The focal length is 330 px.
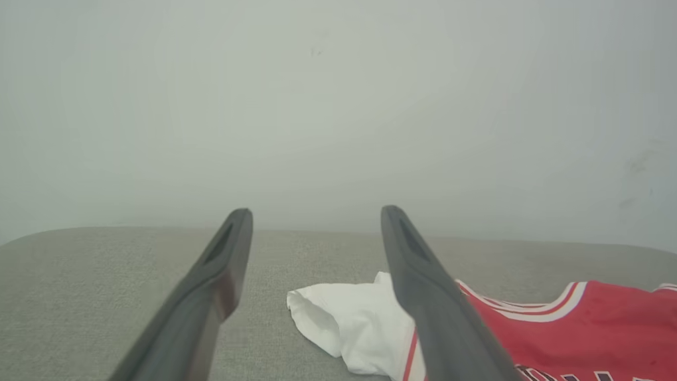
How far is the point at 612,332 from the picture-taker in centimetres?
28.5

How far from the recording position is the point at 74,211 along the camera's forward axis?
61.0cm

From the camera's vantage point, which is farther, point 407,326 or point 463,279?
point 463,279

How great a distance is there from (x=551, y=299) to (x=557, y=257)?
0.438 ft

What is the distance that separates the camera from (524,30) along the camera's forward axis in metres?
0.58

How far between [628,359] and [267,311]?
0.32m

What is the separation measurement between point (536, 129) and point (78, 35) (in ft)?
2.75

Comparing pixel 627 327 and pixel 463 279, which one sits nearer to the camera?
pixel 627 327

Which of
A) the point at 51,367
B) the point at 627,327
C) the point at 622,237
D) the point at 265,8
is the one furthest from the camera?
the point at 622,237

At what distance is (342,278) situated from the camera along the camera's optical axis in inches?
14.56

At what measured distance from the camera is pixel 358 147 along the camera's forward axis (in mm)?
622

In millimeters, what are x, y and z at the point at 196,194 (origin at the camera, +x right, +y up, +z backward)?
(-275, -7, -621)

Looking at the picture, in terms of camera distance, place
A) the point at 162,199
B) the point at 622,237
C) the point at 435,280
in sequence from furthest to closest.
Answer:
the point at 622,237 > the point at 162,199 > the point at 435,280

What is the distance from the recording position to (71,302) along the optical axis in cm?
29.6

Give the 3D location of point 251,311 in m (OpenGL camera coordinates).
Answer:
(-0.083, -0.116, -0.307)

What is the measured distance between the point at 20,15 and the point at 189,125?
0.998ft

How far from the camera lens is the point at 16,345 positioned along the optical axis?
0.806 feet

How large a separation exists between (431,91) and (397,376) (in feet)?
1.62

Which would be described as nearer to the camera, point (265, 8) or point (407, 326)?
point (407, 326)

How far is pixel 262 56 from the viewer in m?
0.55

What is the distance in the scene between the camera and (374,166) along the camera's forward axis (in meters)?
0.64

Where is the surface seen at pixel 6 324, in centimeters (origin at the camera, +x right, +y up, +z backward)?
(-29.3, -11.9, -26.3)

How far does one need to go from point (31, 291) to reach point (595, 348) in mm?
532
